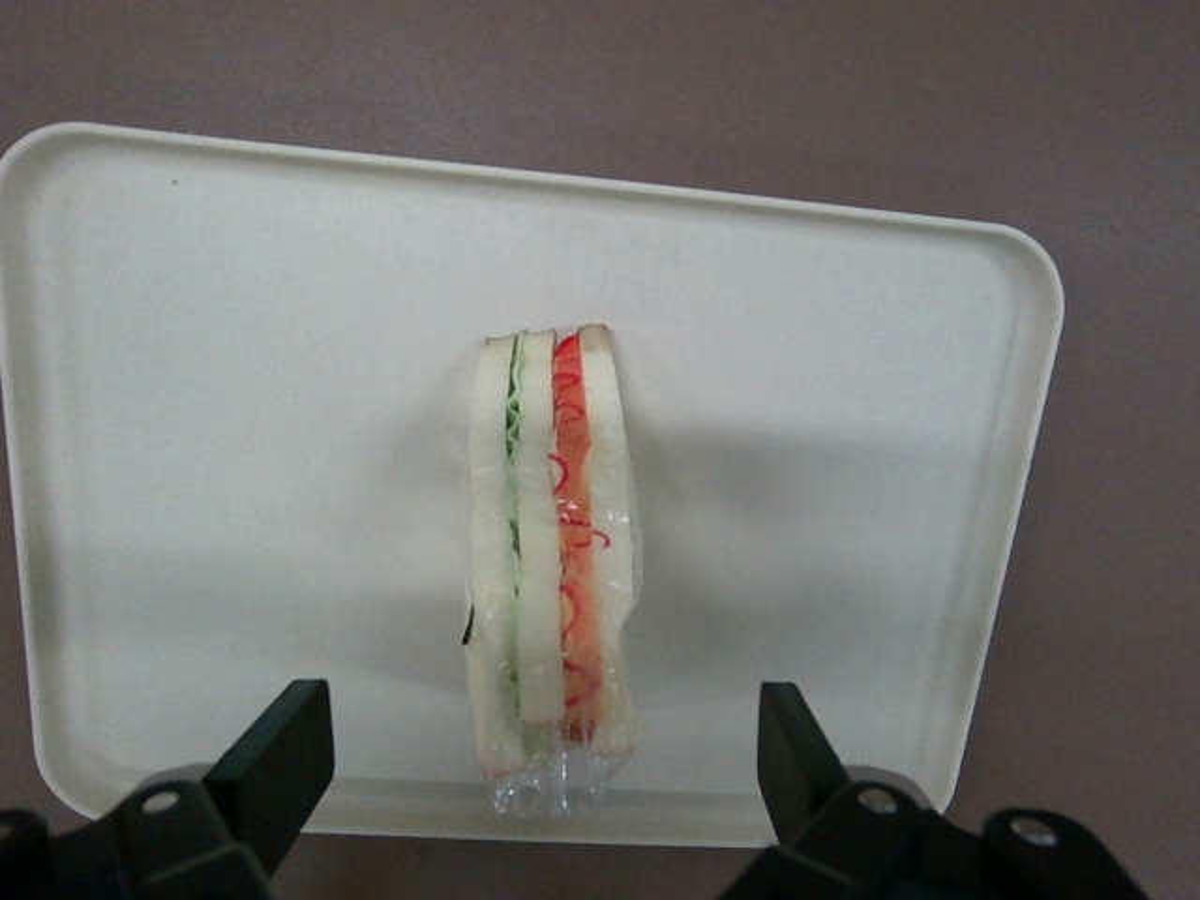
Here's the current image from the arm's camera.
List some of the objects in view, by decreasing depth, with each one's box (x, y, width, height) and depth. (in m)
white tray: [0, 126, 1063, 720], 0.267 m
wrapped sandwich: [463, 324, 176, 488], 0.208 m

